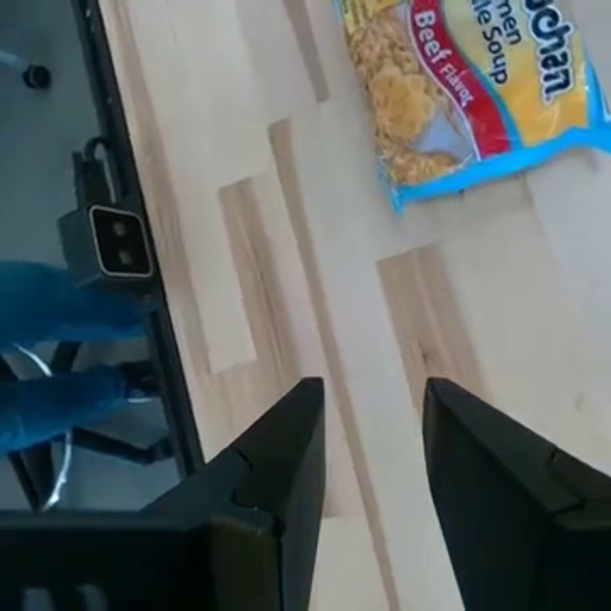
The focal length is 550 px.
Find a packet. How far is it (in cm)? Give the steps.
Pixel: (474, 68)
Edge pixels: (370, 105), (582, 49)
Apparent size = √((582 - 370)² + (105 - 49)²) = 219 px
Actual size ≈ 10.4 cm
Distance from the camera = focal length × actual size / apparent size = 550 × 10.4 / 219 = 26.1 cm
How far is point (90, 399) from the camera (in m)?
1.107
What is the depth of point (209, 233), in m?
0.354
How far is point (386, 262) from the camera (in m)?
0.315
